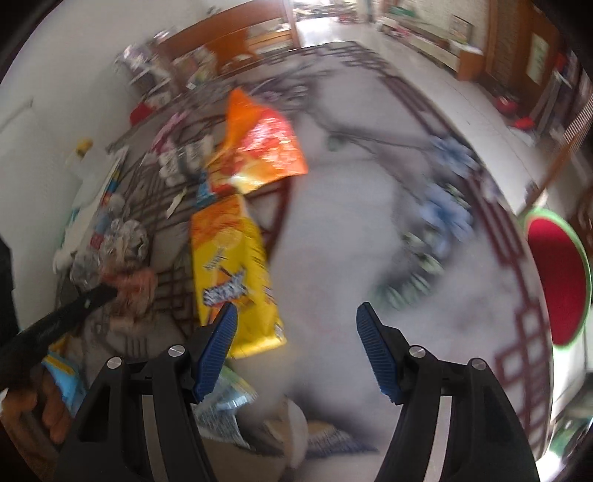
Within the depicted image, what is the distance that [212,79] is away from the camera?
1.537ft

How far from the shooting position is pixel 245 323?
0.503 feet

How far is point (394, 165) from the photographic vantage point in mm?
216

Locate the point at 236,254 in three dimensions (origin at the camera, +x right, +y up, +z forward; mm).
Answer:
(-48, -4, 176)

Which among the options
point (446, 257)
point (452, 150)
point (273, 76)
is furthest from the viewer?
point (273, 76)

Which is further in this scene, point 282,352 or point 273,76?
point 273,76

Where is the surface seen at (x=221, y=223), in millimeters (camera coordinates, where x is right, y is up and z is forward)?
(-66, 23, 191)

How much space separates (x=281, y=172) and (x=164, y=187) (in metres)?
0.209

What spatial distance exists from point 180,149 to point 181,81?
1.552 feet

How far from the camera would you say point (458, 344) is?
0.451ft

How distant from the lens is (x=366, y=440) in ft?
0.415

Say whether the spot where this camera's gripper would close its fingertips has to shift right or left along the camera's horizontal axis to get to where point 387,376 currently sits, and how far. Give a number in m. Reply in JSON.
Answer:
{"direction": "right", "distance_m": 0.032}

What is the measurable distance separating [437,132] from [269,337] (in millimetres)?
296

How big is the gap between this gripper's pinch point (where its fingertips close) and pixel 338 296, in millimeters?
61

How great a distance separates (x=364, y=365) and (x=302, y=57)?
59.2cm

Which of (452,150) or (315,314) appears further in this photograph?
(452,150)

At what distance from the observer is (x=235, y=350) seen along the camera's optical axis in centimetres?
14.9

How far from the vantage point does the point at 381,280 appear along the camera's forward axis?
0.578 ft

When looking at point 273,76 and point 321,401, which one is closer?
point 321,401

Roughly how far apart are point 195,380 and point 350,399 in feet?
0.434

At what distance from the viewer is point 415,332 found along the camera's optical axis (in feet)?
0.501

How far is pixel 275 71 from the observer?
15.08 inches

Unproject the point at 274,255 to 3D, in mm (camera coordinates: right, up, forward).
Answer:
(-21, -5, 209)

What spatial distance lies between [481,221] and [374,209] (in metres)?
0.113

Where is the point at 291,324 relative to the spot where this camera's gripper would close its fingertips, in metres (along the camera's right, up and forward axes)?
(-0.005, -0.025, 0.051)

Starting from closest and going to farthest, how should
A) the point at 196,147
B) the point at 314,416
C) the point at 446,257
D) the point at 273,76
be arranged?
the point at 314,416, the point at 446,257, the point at 196,147, the point at 273,76

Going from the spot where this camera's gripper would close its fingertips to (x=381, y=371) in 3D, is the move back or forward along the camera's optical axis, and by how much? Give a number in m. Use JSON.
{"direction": "back", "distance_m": 0.054}
